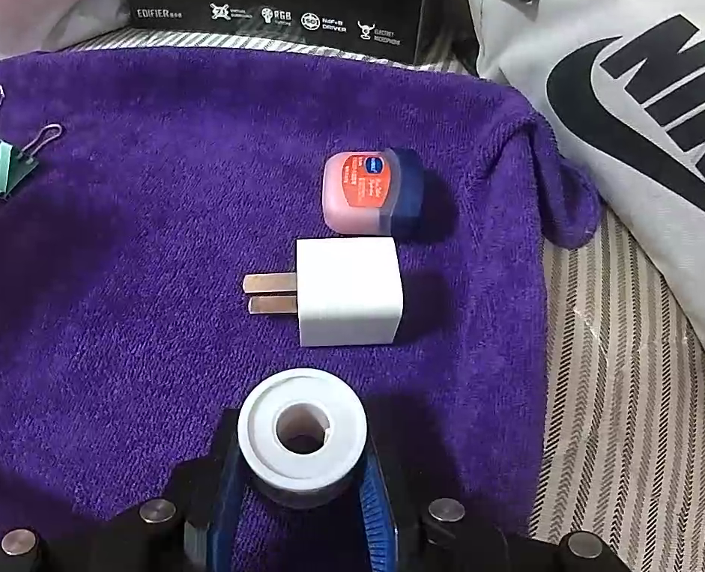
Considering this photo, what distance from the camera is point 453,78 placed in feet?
0.560

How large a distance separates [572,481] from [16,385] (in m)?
0.186

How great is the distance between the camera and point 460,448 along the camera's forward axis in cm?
11.3

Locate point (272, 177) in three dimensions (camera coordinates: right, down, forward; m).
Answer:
(-0.031, -0.044, 0.179)

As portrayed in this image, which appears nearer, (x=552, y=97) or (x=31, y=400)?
(x=31, y=400)

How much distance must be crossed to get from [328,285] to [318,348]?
2.7cm

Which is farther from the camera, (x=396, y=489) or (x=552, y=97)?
(x=552, y=97)

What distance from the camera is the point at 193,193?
0.568 feet

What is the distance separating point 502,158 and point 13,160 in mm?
210

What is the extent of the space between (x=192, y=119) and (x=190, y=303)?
99 mm

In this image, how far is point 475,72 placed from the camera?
24.9cm

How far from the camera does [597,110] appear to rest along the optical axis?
0.516 ft

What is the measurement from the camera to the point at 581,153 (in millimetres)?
175

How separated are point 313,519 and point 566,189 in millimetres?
158

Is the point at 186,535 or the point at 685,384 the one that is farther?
the point at 685,384

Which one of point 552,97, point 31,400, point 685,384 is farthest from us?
point 552,97

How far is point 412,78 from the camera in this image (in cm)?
17.3

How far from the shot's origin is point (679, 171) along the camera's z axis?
132 millimetres

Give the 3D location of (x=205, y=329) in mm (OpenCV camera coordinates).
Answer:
(-46, 14, 140)

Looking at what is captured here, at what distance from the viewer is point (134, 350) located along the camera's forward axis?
0.440 feet

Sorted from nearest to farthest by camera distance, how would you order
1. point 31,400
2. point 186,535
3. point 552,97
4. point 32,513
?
point 186,535 < point 32,513 < point 31,400 < point 552,97

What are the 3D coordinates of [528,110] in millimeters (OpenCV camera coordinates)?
(66, -65, 154)

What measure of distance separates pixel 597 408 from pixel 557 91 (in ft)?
0.422
